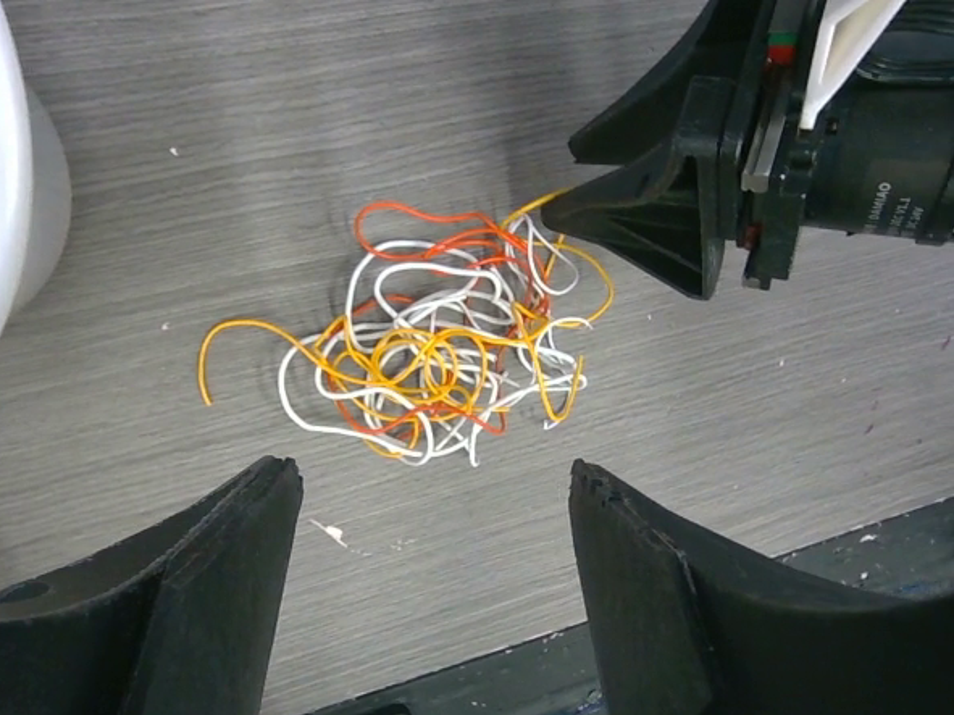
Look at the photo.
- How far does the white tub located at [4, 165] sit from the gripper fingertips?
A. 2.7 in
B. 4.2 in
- B.
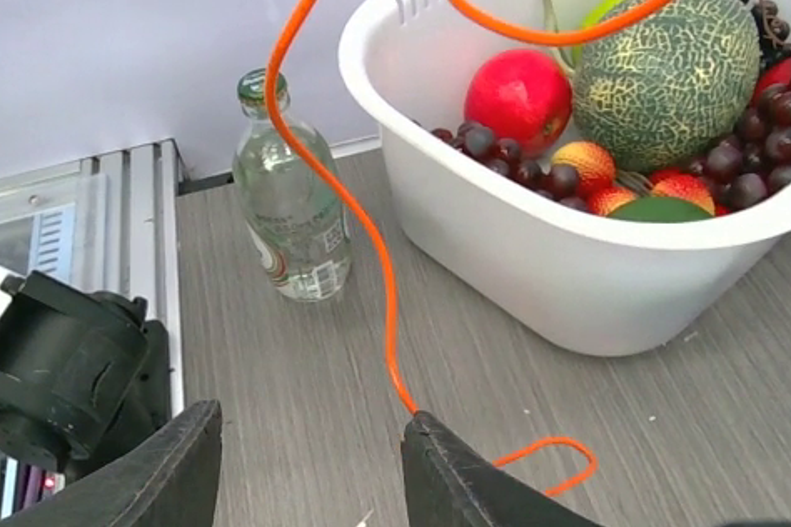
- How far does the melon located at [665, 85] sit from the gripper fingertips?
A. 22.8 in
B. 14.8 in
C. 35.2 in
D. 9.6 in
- B.
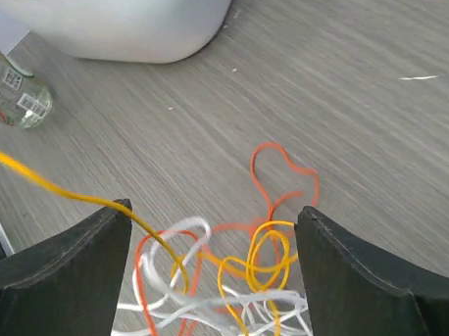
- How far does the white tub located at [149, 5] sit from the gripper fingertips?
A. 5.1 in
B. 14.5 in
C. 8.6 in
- C.
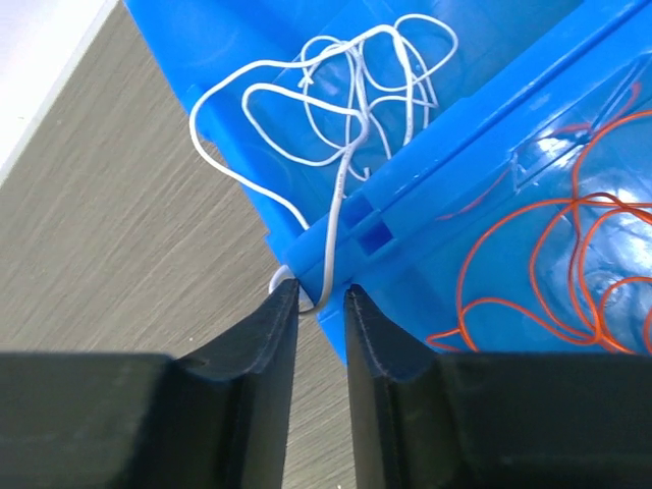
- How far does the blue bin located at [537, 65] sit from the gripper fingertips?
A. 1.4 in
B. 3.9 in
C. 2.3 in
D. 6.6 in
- B.
